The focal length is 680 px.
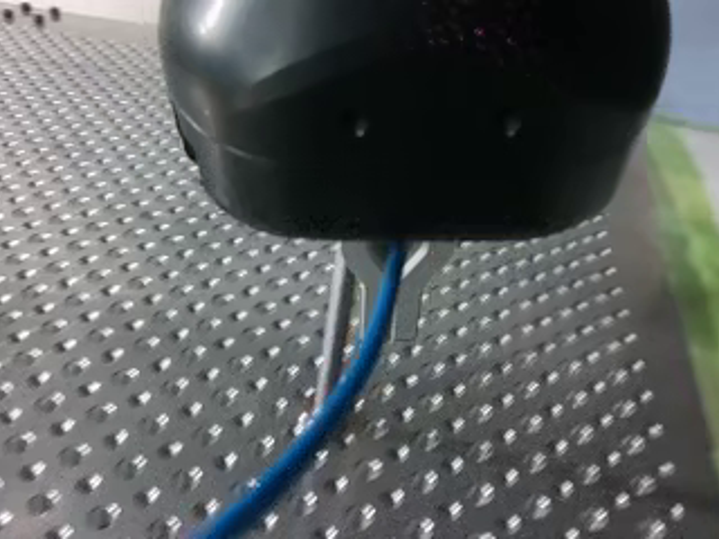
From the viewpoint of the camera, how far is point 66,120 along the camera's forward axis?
45.7cm

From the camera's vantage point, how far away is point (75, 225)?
0.348 m

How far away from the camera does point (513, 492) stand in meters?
0.242

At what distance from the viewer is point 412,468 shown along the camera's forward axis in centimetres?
24.5

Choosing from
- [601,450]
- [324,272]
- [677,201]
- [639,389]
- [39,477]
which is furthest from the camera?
[677,201]

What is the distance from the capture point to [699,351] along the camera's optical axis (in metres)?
0.327

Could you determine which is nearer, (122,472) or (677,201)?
(122,472)

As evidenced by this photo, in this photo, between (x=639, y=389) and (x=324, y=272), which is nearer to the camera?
(x=639, y=389)

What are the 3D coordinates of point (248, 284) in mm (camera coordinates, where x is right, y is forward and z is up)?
(-53, 325, -7)

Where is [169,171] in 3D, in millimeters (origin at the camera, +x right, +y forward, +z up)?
(-115, 413, 59)

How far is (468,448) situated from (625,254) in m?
0.192

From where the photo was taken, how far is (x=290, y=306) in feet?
1.032

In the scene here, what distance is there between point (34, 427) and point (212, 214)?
0.167 m

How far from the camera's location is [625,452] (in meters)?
0.266

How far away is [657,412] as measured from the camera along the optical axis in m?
0.288

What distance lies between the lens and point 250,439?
0.246 metres

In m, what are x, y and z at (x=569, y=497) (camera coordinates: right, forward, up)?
(0.075, 0.244, -0.081)

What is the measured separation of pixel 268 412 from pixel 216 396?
0.021 meters

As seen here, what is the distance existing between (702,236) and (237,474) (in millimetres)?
332

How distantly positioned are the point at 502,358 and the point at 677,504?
0.088 metres

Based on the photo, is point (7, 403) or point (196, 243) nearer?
point (7, 403)

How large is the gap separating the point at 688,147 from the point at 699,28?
0.258 metres

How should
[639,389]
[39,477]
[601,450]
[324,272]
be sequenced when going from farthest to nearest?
[324,272] → [639,389] → [601,450] → [39,477]
